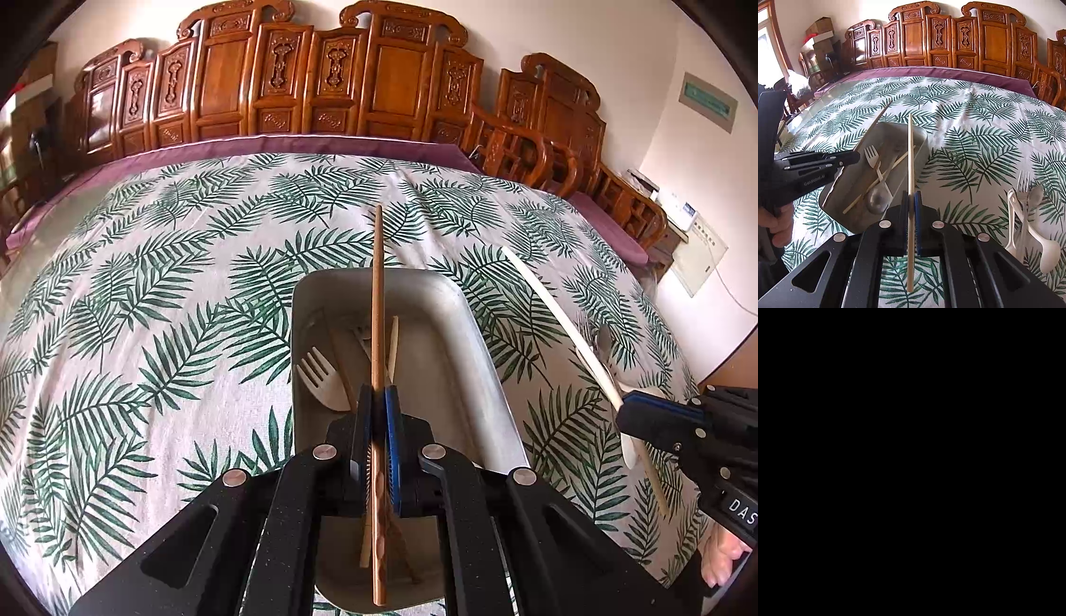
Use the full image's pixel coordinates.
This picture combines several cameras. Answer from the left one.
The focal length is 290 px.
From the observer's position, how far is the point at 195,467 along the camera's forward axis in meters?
0.146

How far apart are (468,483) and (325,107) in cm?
121.7

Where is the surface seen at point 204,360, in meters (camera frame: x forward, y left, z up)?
(0.197, 0.135, -0.029)

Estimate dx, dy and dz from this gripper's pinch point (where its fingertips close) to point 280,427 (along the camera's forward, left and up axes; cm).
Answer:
(4.8, 6.5, -3.5)

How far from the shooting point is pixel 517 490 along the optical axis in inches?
2.34

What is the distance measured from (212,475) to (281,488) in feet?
0.425

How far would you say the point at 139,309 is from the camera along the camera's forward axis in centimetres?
21.2

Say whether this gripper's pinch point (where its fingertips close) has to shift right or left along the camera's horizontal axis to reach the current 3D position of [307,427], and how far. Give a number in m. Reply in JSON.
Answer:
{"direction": "left", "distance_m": 0.045}

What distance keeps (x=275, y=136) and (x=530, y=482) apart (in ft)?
3.821

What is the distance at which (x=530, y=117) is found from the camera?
95.0 cm

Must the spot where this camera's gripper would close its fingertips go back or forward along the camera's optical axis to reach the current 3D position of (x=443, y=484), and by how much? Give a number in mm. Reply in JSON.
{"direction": "back", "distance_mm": 64}

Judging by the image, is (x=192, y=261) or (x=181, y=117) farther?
(x=181, y=117)

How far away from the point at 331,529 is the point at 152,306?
245mm

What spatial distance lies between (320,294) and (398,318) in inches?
2.91

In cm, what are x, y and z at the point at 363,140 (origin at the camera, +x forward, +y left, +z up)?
(90.7, 5.8, 66.3)

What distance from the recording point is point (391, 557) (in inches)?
5.21

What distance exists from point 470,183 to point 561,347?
37.9 cm

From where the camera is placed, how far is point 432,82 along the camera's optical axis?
849 millimetres

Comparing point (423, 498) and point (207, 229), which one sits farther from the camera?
point (207, 229)

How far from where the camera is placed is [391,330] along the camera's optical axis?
238 mm

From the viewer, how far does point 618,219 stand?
99.7 centimetres

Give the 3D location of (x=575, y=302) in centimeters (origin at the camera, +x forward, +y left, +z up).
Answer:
(32.2, -26.0, 2.7)

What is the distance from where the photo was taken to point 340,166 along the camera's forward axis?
1.510ft

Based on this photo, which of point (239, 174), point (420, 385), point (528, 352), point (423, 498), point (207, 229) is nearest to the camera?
point (423, 498)

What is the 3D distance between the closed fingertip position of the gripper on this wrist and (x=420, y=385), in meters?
0.088

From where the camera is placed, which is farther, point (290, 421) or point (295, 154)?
point (295, 154)

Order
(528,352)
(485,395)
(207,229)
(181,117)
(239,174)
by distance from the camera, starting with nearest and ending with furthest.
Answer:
(485,395)
(528,352)
(207,229)
(239,174)
(181,117)
